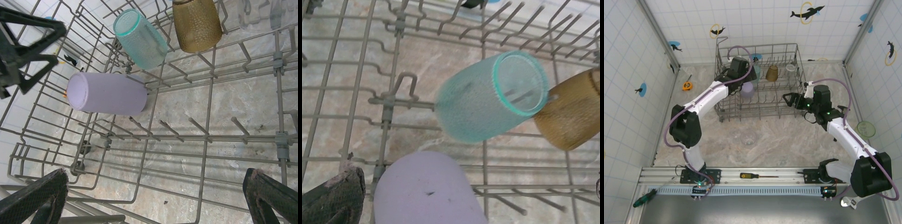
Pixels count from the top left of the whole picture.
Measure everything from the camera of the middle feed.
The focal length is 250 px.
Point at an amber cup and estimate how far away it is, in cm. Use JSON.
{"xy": [579, 108], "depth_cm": 24.6}
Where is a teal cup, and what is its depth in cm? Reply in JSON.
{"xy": [491, 96], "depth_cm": 18.7}
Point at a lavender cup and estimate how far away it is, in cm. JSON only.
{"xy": [427, 201], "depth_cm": 15.3}
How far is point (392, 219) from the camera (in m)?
0.154
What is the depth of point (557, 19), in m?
0.432
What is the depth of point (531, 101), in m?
0.197
